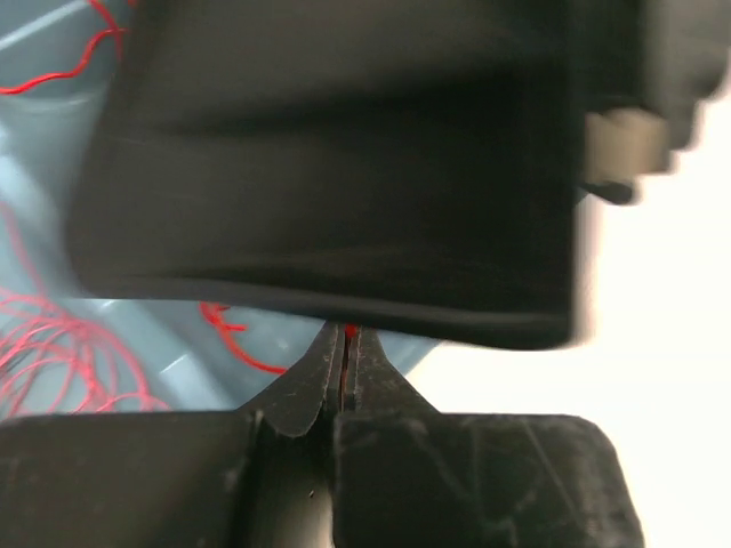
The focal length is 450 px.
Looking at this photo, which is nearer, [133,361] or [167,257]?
[167,257]

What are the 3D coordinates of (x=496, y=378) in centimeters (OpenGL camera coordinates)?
(7.9, -6.1, -27.7)

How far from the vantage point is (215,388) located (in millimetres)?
210

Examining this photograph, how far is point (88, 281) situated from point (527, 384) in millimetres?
262

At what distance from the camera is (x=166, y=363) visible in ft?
0.681

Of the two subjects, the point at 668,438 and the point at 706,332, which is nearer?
the point at 668,438

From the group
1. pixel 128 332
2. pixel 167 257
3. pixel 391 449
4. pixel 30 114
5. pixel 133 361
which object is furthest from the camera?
pixel 30 114

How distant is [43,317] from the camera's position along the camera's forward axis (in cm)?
24.9

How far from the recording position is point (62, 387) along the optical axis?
242 millimetres

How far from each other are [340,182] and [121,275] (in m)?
0.037

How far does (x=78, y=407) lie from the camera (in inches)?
9.42

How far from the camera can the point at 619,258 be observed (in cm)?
30.8

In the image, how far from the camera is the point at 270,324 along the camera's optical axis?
258 millimetres

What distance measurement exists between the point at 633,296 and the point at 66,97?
1.290 ft

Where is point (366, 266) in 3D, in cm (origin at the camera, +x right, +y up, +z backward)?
(0.0, 0.1, -4.8)

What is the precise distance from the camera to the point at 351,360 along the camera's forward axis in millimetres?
107

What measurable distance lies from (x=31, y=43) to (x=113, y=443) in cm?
31.3
